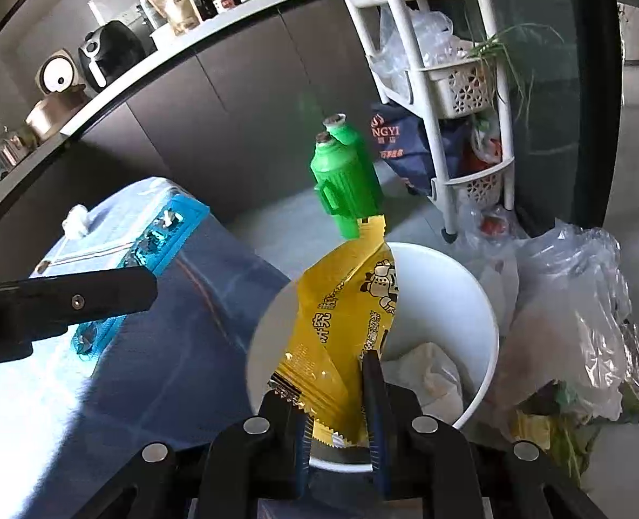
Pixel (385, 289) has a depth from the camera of 6.0 inches.
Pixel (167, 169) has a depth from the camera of 44.4 inches.
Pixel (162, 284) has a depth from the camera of 9.9 inches.
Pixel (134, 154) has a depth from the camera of 42.0 inches.
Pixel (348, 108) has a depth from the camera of 42.5 inches.
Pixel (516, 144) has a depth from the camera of 26.6 inches.
